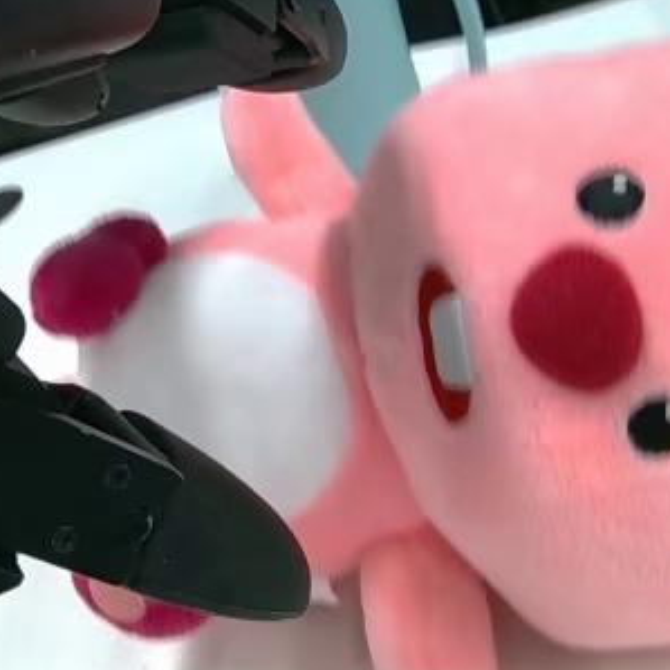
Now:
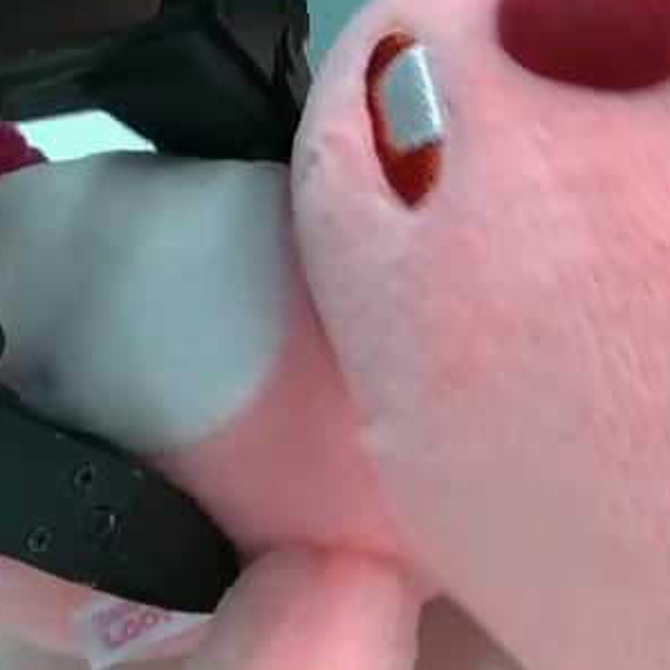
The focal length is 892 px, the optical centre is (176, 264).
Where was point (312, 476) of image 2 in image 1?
[402, 490]
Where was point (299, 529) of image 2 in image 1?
[398, 520]
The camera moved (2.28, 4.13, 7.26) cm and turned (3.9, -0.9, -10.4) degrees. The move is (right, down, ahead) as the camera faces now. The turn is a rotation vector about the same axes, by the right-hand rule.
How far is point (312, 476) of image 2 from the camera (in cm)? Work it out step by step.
Same point in image 1: (402, 490)
Lens distortion: small
Corrected for the turn = (402, 490) rotated by (-3.9, 0.9, 10.4) degrees = (371, 596)
Disparity in y = 596 - 476 = 120 px
Pixels from centre = 596 - 264 = 332 px
Depth = (focal length * move down - pixels from centre * move ahead) / disparity = (892 * 4.13 - 332 * 7.26) / 120 = (3683.96 - 2410.32) / 120 = 1273.64 / 120 = 10.6 cm
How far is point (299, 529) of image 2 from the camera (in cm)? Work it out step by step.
Same point in image 1: (398, 520)
Lens distortion: small
Corrected for the turn = (398, 520) rotated by (-3.9, 0.9, 10.4) degrees = (361, 626)
Disparity in y = 626 - 529 = 97 px
Pixels from centre = 626 - 264 = 362 px
Depth = (focal length * move down - pixels from centre * move ahead) / disparity = (892 * 4.13 - 362 * 7.26) / 97 = (3683.96 - 2628.12) / 97 = 1055.84 / 97 = 10.9 cm
